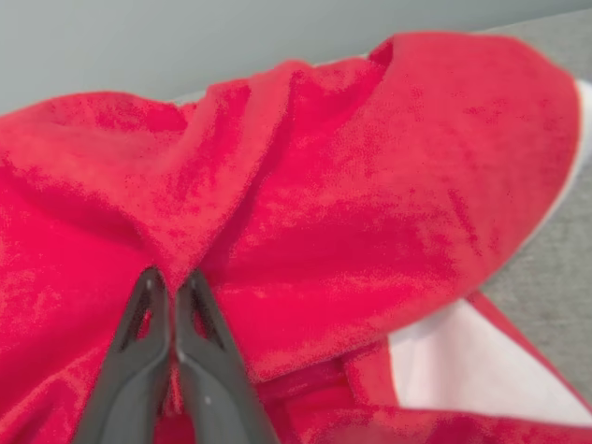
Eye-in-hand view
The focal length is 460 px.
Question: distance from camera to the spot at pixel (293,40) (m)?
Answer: approx. 0.467 metres

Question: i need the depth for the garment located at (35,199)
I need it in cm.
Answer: approx. 10.4 centimetres

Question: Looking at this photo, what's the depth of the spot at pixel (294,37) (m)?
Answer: approx. 0.464 metres

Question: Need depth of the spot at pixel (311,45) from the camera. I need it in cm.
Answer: approx. 47.3 centimetres

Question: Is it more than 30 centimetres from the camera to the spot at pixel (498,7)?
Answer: yes

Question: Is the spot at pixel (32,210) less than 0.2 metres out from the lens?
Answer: yes

